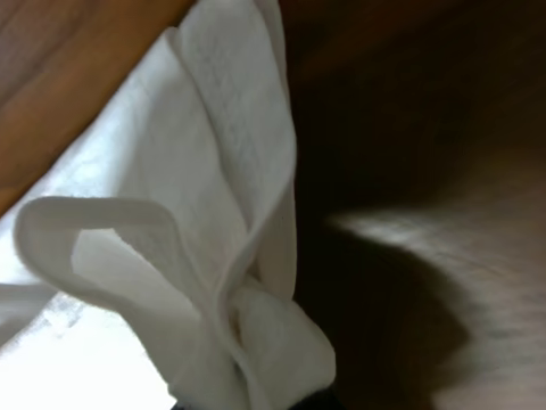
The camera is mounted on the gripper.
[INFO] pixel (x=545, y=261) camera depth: 4 in
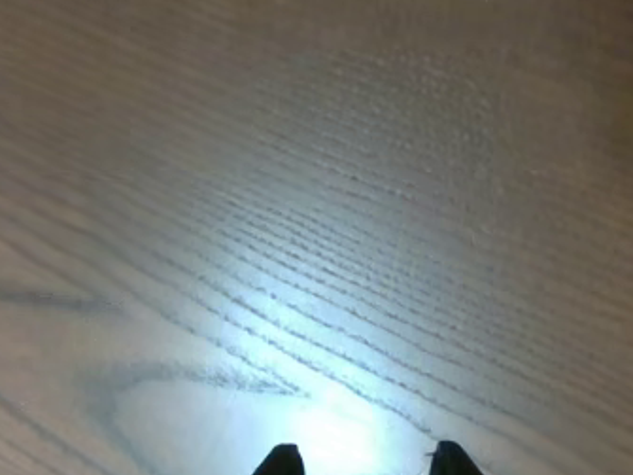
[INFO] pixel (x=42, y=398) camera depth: 11 in
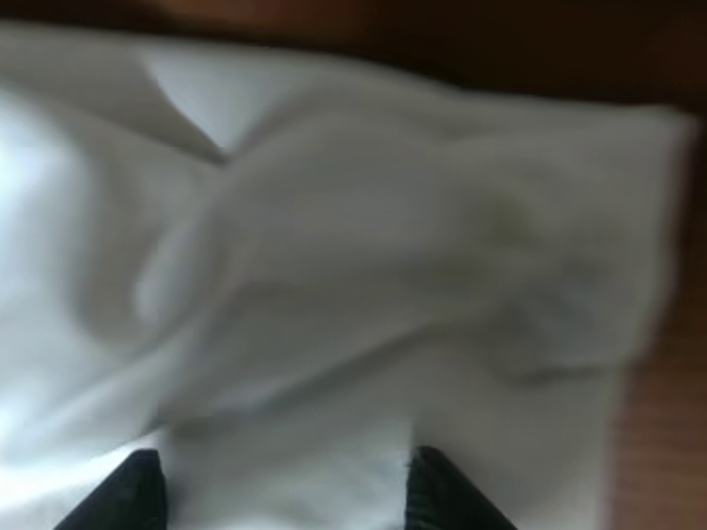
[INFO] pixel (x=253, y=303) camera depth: 4 in
